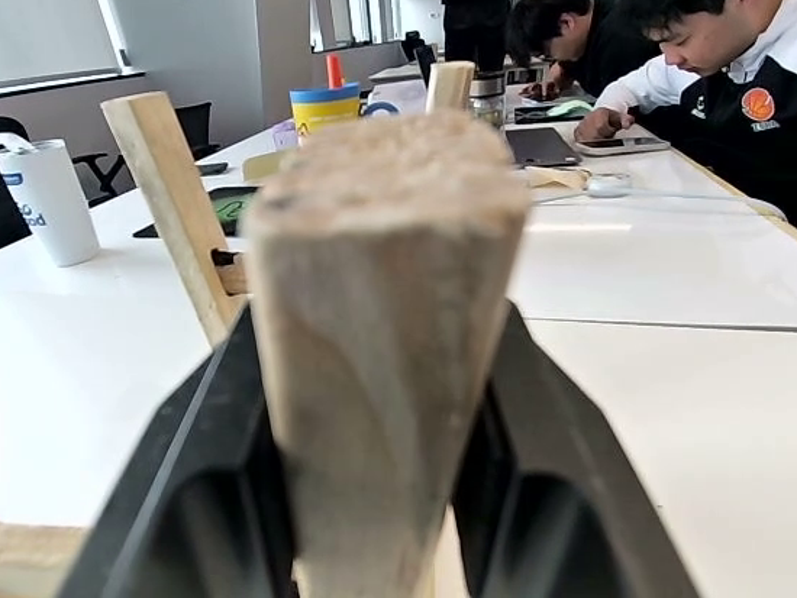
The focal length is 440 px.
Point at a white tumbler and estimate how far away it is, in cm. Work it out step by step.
Location: (41, 177)
Opposite edges: (29, 152), (73, 264)
Size in the image = √((73 - 29)² + (264 - 152)²) = 120 px
Physical size ≈ 16.3 cm
Distance from the camera = focal length · physical size / size in the image = 440 · 16.3 / 120 = 59.8 cm
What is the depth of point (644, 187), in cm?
68.4
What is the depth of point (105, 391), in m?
0.381
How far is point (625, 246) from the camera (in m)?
0.518
